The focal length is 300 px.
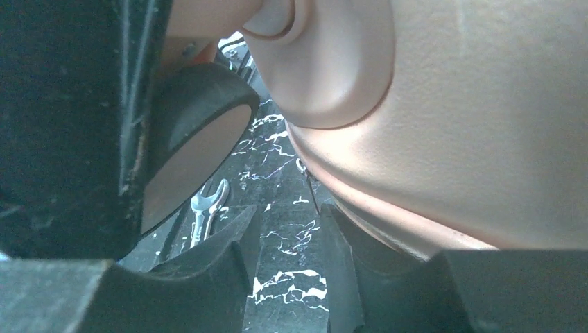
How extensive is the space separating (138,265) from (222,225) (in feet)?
0.39

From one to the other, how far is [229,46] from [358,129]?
1.741 ft

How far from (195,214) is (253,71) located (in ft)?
0.85

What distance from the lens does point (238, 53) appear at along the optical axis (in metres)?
0.55

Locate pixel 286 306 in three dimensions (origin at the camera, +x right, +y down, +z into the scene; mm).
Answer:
(-6, 101, 221)

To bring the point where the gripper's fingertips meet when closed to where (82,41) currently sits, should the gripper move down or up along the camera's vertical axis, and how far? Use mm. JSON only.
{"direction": "up", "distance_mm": 37}

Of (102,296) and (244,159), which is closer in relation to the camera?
(102,296)

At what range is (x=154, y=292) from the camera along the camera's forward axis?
1.82 inches

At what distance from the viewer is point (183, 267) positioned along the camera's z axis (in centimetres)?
6.9

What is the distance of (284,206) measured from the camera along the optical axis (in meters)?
0.28

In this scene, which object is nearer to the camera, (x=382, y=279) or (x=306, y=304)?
(x=382, y=279)

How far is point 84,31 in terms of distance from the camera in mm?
41

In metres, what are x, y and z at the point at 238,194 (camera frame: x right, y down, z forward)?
(-0.059, 0.027, 0.322)

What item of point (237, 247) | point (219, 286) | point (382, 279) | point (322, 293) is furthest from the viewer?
point (322, 293)

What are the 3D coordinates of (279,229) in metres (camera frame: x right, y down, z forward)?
(-0.013, 0.053, 0.267)

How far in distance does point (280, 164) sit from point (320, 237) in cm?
10.3

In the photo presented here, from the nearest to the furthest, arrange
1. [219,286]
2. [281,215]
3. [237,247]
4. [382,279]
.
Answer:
1. [382,279]
2. [219,286]
3. [237,247]
4. [281,215]

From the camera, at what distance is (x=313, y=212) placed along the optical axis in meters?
0.26

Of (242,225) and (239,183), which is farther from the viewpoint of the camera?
(239,183)

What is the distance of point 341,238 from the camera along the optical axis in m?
0.10

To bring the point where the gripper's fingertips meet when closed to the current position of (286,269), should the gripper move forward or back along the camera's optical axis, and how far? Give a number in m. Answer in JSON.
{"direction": "forward", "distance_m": 0.090}

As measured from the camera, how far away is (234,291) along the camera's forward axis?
0.334ft

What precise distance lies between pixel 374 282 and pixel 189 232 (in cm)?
30.5

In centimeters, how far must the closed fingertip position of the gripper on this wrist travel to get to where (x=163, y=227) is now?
26.4

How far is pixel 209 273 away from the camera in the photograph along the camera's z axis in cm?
7.3

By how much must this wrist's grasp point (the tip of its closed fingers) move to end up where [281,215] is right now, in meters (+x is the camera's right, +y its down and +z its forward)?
(-0.010, 0.023, 0.127)
